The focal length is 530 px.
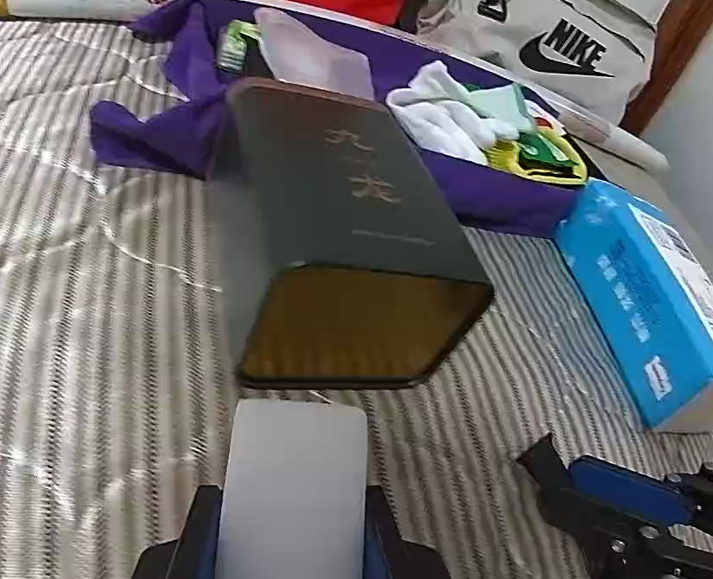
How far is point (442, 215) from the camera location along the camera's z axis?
190 millimetres

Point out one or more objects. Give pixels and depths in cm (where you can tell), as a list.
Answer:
- blue tissue box [653,294]: 27.0 cm
- Nike bag [541,26]: 51.2 cm
- dark green tin [350,234]: 16.0 cm
- purple cloth [471,190]: 30.1 cm
- clear plastic lid [315,56]

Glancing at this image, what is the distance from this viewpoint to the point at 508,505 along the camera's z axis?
194 mm

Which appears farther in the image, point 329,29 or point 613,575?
point 329,29

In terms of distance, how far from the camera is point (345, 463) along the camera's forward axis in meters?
0.115

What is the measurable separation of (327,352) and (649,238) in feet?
0.752

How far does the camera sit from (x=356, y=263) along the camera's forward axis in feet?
0.500

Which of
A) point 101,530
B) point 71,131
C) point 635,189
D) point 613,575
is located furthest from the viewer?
point 635,189

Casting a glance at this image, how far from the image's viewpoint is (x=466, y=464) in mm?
199

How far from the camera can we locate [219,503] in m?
0.101

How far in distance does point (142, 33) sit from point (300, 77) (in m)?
0.142

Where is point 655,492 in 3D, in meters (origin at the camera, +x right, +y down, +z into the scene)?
(0.126, 0.077, 0.183)

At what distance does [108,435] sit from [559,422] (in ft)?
0.648

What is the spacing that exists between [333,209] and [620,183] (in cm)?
51.1

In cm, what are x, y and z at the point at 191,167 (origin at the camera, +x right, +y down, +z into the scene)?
(-7.8, -6.1, 24.7)

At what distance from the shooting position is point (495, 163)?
1.190 ft

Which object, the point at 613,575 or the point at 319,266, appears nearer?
the point at 319,266

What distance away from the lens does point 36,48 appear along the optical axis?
0.989 feet
